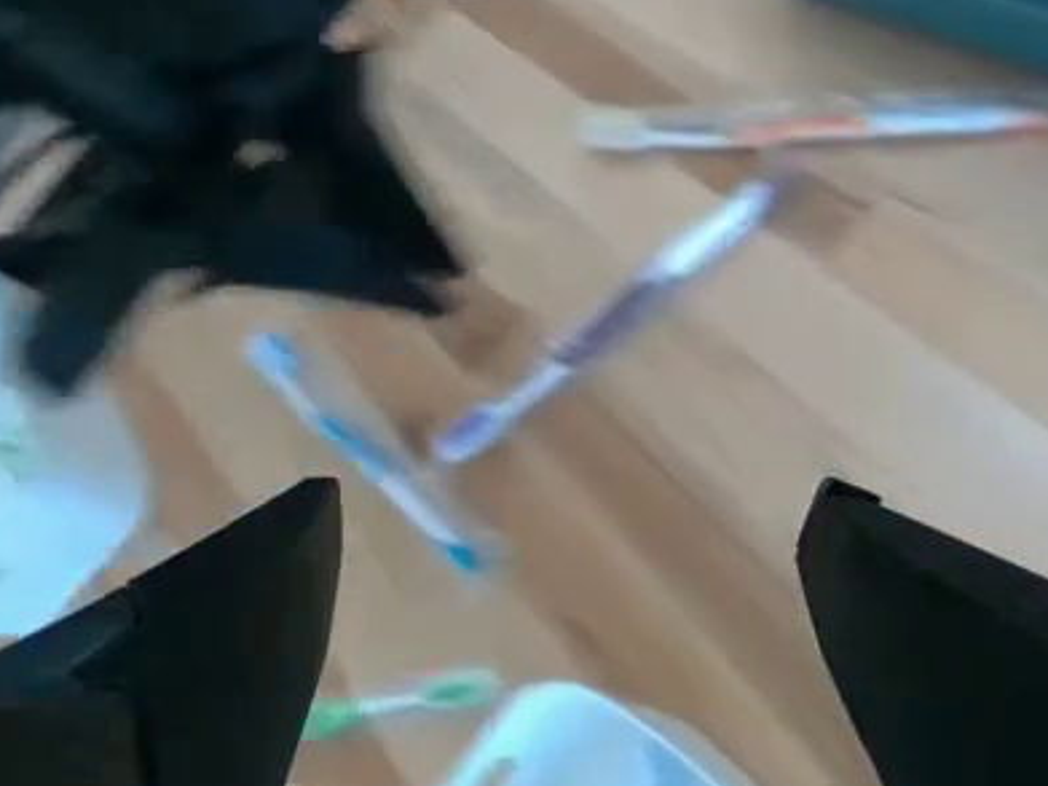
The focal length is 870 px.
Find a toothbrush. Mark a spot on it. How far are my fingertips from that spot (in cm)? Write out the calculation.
Where the fingertips would meet: pixel (576, 518), depth ≈ 10.9 cm
Toothbrush: pixel (719, 232), depth ≈ 36.0 cm
Forward = object depth − fingertip depth = 36.0 − 10.9 = 25.1 cm
Right of the fingertips ≈ 8.4 cm
Down from the fingertips ≈ -7.6 cm
Distance = √(forward² + right² + down²) = √(25.1² + 8.4² + (-7.6)²) = 27.5 cm
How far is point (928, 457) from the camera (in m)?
0.297
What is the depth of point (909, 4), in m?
0.320
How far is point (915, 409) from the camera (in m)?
0.304
